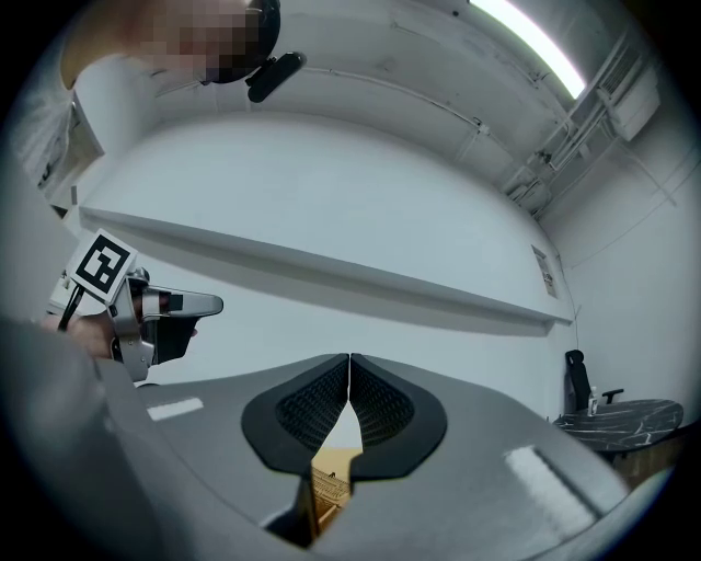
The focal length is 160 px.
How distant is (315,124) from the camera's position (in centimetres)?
115.7

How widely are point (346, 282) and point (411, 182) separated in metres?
0.812

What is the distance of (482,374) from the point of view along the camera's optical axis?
70.5 cm

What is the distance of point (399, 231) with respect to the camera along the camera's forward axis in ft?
2.491

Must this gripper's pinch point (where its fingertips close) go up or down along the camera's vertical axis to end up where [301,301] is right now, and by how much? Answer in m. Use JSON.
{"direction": "down", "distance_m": 0.060}

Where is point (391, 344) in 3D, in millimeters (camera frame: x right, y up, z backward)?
(180, -308, -697)

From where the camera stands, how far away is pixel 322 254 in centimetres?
61.8

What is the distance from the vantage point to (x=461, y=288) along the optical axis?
69.8 cm

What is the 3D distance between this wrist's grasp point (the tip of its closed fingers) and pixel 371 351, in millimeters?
631

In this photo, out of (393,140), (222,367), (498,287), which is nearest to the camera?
(222,367)

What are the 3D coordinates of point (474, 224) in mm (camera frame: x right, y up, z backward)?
(865, 363, -972)

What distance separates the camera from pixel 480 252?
854 mm

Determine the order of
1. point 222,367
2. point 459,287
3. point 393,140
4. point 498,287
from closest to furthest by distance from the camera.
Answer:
point 222,367 < point 459,287 < point 498,287 < point 393,140

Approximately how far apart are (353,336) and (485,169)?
2.258 meters

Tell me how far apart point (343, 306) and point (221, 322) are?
0.534m

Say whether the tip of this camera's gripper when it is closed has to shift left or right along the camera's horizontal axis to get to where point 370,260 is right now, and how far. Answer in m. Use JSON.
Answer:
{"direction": "right", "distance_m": 0.085}

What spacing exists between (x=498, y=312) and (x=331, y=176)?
4.571 ft

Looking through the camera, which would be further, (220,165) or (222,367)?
(220,165)

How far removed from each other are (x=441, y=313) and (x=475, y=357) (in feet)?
1.111

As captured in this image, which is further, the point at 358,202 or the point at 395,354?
the point at 358,202

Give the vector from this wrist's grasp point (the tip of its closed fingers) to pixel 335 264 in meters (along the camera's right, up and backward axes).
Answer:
(-0.056, 0.099, -0.558)

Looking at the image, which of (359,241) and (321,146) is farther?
(321,146)

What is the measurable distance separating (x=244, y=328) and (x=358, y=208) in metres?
0.740

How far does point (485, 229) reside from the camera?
38.85 inches

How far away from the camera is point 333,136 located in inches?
42.75

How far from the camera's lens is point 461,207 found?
3.342ft

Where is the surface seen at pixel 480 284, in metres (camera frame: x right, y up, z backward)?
(0.680, -0.045, -0.742)
